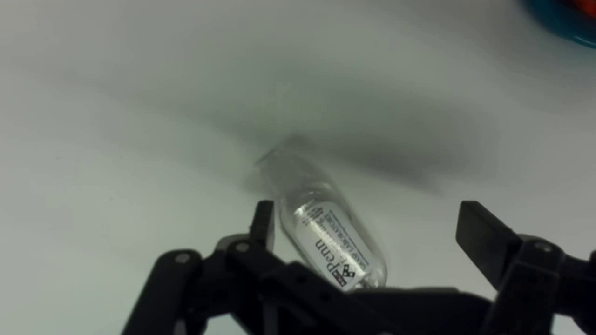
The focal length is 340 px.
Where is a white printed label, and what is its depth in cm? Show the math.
Pixel: (338, 252)
Edge pixels: (308, 207), (357, 282)
Apparent span = √((357 - 308)² + (282 - 207)²) = 90 px
Actual span ≈ 4.4 cm
Distance from the camera = focal length · actual span / apparent span = 340 · 4.4 / 90 = 16.6 cm
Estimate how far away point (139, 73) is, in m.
0.184
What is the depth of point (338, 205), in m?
0.190
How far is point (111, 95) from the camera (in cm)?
18.6
